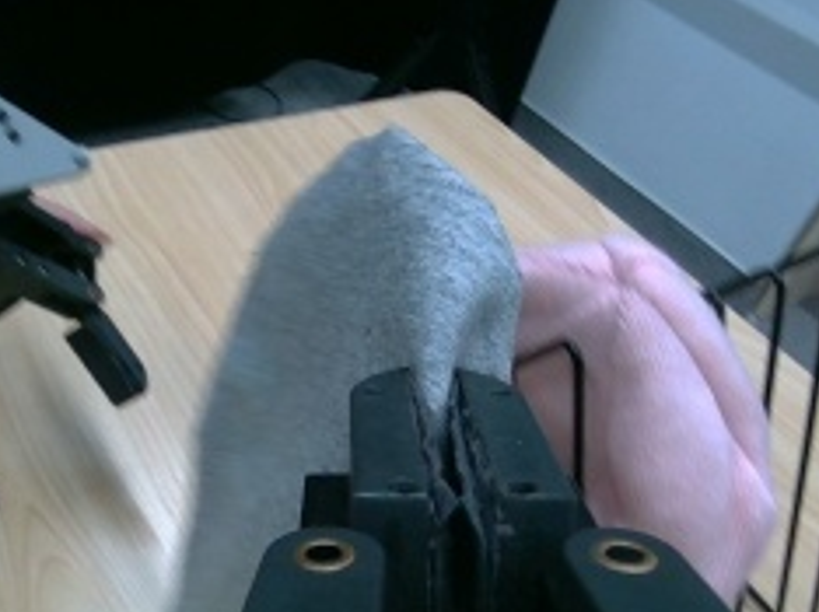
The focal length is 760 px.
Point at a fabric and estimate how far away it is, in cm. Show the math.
Position in the image: (673, 410)
Endpoints: (558, 247), (747, 578)
Span in the image = sqrt((747 - 558)**2 + (578 - 247)**2) = 381 px
Physical span ~ 11.3 cm
Depth = focal length * physical span / span in the image = 760 * 11.3 / 381 = 22.5 cm
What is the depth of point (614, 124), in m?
1.655
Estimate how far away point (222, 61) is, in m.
1.500
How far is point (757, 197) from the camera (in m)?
1.440
